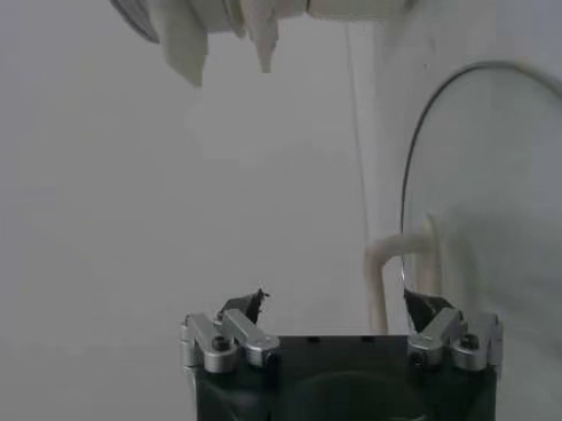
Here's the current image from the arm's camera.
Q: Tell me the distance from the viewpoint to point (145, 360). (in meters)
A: 0.541 meters
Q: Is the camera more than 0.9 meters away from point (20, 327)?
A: no
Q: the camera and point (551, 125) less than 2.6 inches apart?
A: no
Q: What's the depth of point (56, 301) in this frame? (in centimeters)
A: 53.6 centimeters
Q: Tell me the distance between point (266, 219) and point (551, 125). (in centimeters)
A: 41.4 centimeters
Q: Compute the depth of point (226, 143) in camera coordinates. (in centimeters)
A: 53.9 centimeters
